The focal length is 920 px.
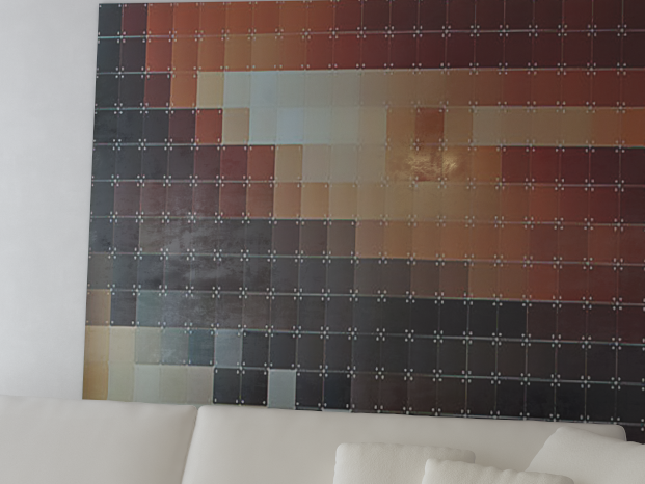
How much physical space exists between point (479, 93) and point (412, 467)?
155cm

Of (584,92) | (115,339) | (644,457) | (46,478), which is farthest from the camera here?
(115,339)

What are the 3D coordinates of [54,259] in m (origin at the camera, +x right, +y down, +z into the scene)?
(-1.07, 0.07, 3.72)

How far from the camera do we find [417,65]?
11.5 feet

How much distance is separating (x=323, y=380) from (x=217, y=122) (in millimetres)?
1085

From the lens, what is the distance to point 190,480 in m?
2.74

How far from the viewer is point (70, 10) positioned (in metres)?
3.77

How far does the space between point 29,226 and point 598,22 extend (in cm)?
235

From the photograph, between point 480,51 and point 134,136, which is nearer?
point 480,51

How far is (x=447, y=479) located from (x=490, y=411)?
1.06m

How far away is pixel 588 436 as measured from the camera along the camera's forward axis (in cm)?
251

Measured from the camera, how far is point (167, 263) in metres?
3.62

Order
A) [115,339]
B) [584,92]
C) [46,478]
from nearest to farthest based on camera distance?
1. [46,478]
2. [584,92]
3. [115,339]

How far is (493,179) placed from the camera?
3415 millimetres

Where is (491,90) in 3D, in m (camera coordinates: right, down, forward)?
(0.63, -0.57, 3.44)

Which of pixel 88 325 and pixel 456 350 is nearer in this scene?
pixel 456 350

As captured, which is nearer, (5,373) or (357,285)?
(357,285)

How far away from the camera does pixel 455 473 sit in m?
2.36

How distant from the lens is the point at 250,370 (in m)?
3.54

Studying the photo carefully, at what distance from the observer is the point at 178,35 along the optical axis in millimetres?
3667

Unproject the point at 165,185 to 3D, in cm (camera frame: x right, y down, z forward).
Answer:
(-62, -22, 364)

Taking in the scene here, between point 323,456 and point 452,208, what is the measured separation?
45.9 inches

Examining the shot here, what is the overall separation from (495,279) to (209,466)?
129cm
